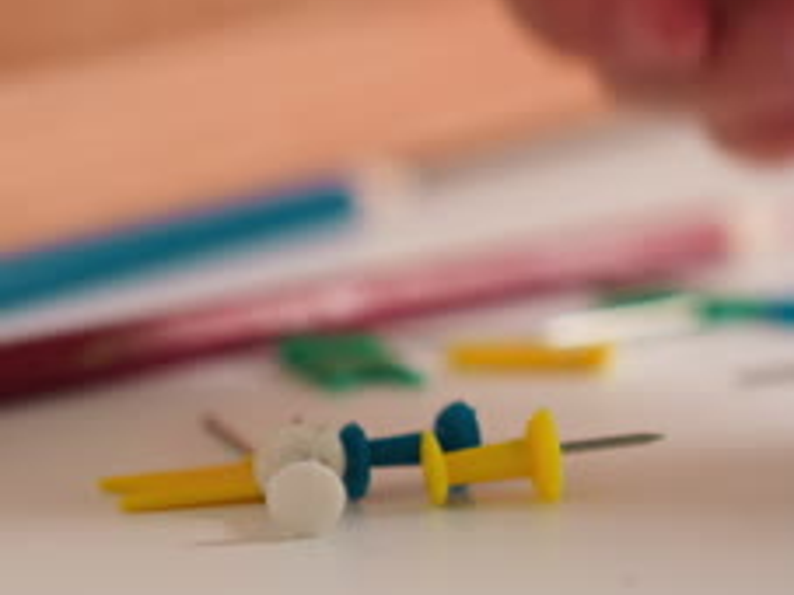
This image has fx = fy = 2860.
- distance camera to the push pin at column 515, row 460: 10 in
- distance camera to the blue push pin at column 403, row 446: 10 in
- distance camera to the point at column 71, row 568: 10 in
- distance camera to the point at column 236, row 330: 12 in
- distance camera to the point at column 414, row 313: 13 in
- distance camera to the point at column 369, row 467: 10 in
